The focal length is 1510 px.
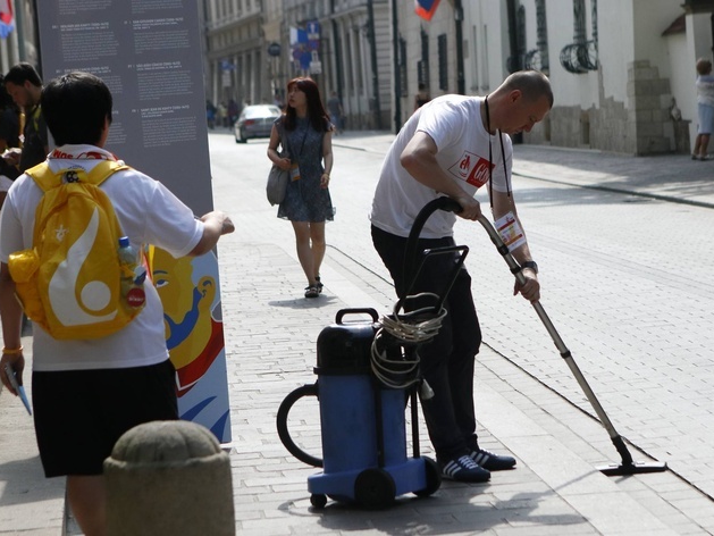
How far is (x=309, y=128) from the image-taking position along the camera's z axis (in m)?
12.0

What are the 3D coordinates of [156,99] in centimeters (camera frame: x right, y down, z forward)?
(-82, -69, 619)

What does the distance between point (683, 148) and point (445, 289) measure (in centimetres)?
2529

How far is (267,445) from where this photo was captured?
22.0 feet

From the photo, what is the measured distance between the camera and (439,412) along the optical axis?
5.93m

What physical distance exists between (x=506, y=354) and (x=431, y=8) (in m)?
32.6

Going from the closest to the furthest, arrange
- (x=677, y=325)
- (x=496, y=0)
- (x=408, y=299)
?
(x=408, y=299)
(x=677, y=325)
(x=496, y=0)

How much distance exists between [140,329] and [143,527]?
1.04 m

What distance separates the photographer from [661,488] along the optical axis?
229 inches

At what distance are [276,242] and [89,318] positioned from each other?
523 inches

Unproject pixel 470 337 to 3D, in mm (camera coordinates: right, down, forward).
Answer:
(458, 282, 6111)

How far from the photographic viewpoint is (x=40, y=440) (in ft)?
13.7

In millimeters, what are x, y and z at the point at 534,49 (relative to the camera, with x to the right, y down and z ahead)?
(4492, -5542, 38387)

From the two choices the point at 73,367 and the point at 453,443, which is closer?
the point at 73,367

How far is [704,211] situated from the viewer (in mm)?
18120

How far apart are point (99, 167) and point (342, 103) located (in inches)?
2590

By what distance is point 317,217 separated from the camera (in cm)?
1203

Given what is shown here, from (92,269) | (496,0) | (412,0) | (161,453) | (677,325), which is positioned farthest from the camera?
(412,0)

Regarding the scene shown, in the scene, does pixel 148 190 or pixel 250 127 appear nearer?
pixel 148 190

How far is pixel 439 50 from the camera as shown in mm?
48757

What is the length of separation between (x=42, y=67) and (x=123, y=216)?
213 cm

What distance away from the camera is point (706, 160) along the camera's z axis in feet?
88.4

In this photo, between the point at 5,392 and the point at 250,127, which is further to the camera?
the point at 250,127
